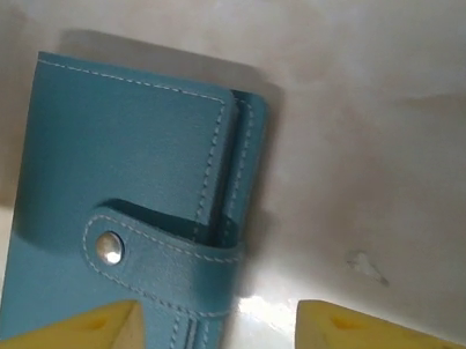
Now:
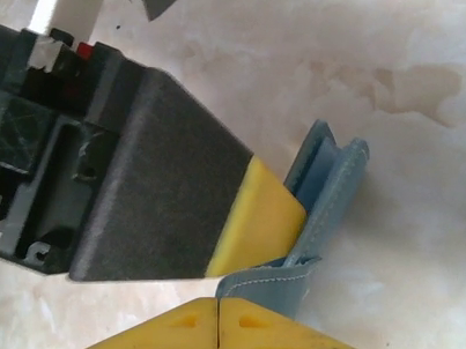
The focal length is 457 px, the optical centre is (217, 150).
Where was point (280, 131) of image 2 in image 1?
out of view
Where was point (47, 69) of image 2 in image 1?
moved
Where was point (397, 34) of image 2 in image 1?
out of view
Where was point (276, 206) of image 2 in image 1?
moved
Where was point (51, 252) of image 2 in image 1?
moved
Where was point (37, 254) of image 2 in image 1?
moved
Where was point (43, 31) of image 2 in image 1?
moved
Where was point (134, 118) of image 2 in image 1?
moved
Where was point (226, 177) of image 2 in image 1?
moved
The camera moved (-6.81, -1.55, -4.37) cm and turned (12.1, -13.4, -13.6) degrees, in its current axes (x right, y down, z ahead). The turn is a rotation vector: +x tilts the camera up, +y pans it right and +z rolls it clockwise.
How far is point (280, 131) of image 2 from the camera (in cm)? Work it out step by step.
Match in image 1: out of view, so can't triangulate
Depth ≈ 24.4 cm
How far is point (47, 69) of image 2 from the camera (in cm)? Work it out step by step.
Match in image 1: it moved, so can't triangulate
Depth ≈ 12.6 cm
